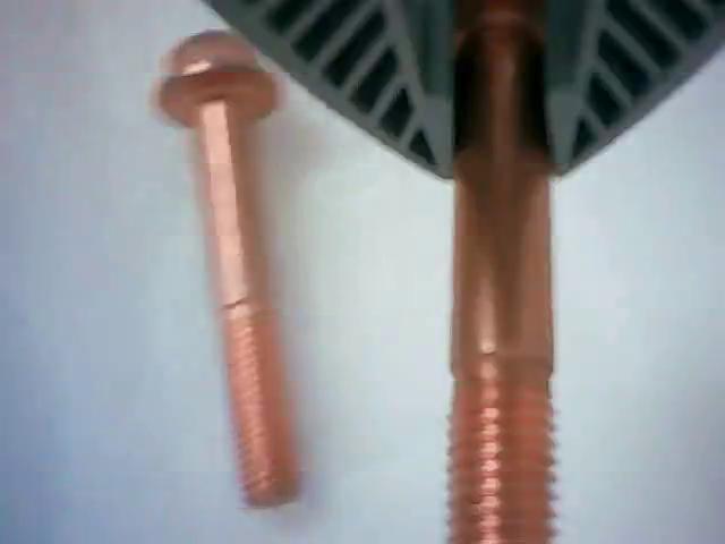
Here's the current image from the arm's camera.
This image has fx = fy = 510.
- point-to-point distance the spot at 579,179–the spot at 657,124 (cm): 3
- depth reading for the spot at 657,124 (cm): 16
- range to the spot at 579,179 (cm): 16
